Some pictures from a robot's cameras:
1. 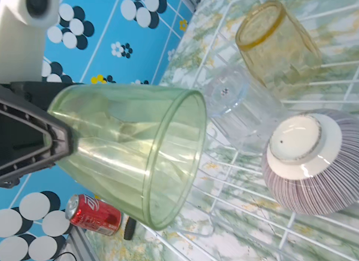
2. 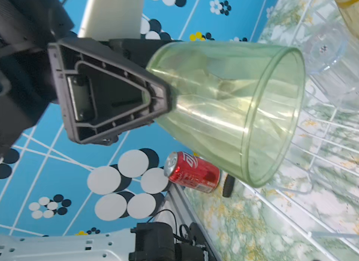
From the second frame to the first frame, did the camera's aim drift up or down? up
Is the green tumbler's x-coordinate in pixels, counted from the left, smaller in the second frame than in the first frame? no
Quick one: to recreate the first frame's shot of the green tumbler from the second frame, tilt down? no
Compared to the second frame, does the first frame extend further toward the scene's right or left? right
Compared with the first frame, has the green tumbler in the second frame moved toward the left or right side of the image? right
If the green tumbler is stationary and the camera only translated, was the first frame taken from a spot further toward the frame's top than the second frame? yes
